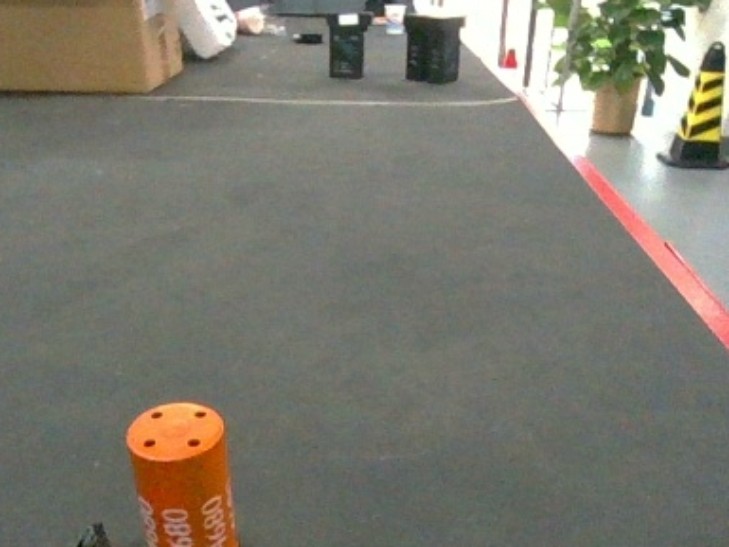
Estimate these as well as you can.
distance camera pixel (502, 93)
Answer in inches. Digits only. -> 61.7
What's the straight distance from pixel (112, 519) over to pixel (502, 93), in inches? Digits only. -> 52.6
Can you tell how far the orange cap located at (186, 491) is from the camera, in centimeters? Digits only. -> 33.1
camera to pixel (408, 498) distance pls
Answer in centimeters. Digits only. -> 41.8
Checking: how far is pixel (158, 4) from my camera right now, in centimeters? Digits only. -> 157.4
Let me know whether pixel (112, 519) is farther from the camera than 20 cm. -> Yes.
